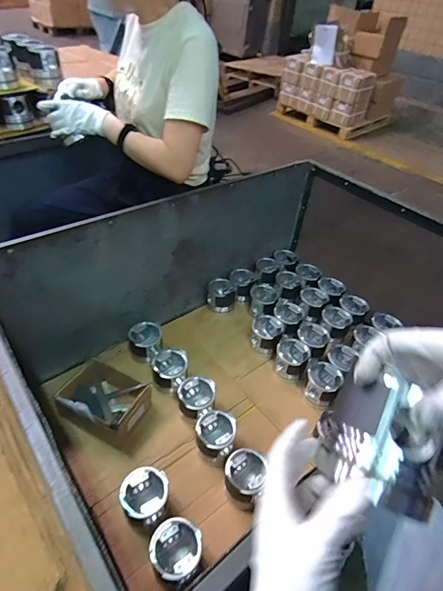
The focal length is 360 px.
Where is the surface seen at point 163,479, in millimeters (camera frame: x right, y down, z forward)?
(-127, 402, 779)

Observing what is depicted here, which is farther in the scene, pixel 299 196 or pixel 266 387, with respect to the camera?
pixel 299 196

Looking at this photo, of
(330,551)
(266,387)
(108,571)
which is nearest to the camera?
(330,551)

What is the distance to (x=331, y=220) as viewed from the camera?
212.3 cm

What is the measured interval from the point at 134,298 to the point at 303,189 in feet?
2.32

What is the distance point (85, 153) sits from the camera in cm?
143.0

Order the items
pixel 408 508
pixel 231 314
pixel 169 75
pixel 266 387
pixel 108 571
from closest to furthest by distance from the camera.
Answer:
pixel 408 508 → pixel 108 571 → pixel 169 75 → pixel 266 387 → pixel 231 314

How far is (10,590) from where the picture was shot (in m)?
0.69

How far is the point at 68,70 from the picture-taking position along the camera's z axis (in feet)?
4.83

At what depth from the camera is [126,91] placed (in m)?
0.96

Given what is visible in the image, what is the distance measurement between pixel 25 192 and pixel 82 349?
1.919 feet

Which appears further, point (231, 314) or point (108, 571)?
point (231, 314)

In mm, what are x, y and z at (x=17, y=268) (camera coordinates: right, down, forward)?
(-451, -60, 788)

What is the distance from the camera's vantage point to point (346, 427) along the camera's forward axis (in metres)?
0.31

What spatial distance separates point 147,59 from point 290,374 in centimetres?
91.2

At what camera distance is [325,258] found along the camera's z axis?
234.9 centimetres

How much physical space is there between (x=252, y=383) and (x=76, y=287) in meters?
0.57

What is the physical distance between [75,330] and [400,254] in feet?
6.14

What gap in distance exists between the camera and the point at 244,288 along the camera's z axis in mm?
1247

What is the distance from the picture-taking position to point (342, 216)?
81.98 inches

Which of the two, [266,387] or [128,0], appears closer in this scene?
[128,0]

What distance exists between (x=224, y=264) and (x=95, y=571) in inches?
40.83

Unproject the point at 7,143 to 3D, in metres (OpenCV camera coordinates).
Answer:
(-0.676, -0.482, 1.129)
